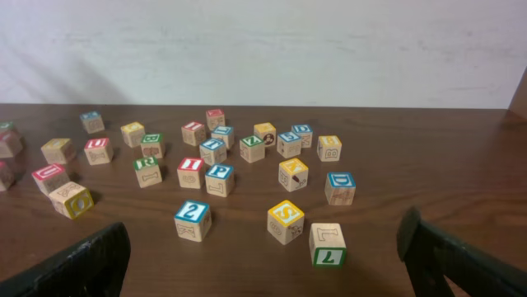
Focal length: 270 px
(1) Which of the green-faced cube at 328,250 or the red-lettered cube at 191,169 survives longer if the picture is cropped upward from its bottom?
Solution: the red-lettered cube
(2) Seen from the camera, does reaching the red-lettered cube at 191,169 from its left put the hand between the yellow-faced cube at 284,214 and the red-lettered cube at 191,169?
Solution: no
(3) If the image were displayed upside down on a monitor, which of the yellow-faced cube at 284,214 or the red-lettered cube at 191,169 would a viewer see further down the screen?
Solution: the red-lettered cube
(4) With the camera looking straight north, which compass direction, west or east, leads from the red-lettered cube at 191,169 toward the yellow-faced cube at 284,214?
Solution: east
